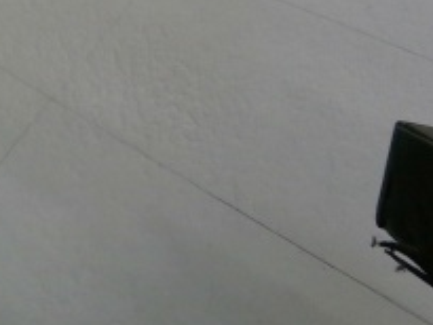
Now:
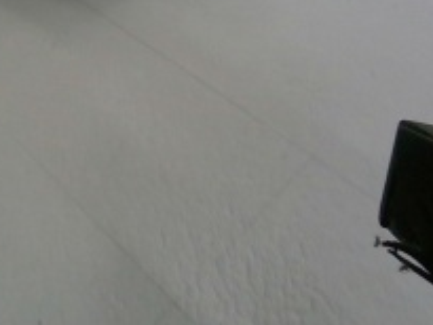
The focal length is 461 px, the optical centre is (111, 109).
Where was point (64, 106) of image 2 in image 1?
out of view
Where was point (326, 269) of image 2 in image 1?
[183, 41]
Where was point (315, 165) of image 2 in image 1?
out of view
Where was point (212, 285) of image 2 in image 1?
[84, 77]
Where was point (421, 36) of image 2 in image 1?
out of view
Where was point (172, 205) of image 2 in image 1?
[42, 22]
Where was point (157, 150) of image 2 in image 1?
out of view
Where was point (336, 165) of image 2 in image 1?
out of view
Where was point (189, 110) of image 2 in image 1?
out of view
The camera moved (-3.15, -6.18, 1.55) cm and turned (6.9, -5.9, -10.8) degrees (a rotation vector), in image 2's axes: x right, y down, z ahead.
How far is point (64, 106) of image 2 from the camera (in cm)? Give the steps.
In image 1: out of view, so can't triangulate
Estimated depth: about 25.0 cm
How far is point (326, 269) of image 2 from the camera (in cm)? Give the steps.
In image 1: (183, 41)
Lens distortion: small
Without the rotation = (183, 41) rotated by (-6.9, 5.9, 10.8) degrees = (238, 115)
Parallax in y = 115 - 269 = -154 px
Pixels from centre = 115 - 109 = 6 px
Depth = (focal length * move down - pixels from centre * move ahead) / parallax = (461 * (-6.18) - 6 * 1.55) / (-154) = (-2848.98 - 9.3) / (-154) = -2858.28 / (-154) = 18.6 cm
